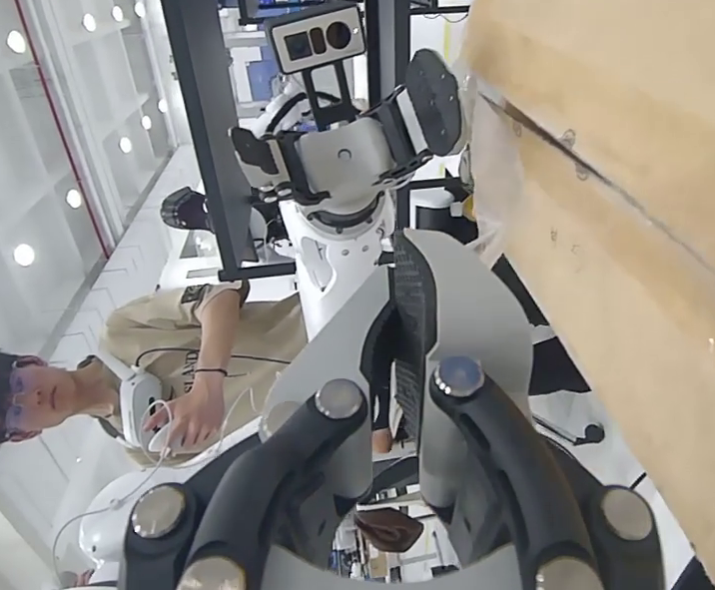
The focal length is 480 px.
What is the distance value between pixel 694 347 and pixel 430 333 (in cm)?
11.4

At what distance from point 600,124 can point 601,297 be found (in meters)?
0.078

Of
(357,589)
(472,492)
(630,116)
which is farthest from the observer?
(630,116)

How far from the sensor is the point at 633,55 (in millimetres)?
155

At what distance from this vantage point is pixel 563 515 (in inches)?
2.57

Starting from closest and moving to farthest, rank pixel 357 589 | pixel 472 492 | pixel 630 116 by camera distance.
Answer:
pixel 357 589 → pixel 472 492 → pixel 630 116

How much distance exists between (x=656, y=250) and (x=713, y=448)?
0.068m

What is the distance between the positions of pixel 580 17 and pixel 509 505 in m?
0.198

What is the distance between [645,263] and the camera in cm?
17.1

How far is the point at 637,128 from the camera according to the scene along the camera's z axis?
0.156 meters

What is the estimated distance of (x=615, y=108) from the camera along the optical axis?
16.7 cm

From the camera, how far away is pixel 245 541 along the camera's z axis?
69 millimetres

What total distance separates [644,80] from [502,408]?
140 millimetres

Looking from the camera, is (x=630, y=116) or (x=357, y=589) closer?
(x=357, y=589)

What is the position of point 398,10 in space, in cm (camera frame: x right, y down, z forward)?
(5.3, -40.7, 65.6)

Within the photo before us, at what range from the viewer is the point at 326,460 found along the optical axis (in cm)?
8.3

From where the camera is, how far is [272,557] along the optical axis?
6.8cm

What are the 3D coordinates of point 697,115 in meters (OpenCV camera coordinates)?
(0.102, -0.053, 0.130)

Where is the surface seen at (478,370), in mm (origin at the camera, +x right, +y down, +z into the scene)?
(20, 13, 82)

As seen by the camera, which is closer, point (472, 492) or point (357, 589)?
point (357, 589)

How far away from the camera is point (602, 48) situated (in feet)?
0.564
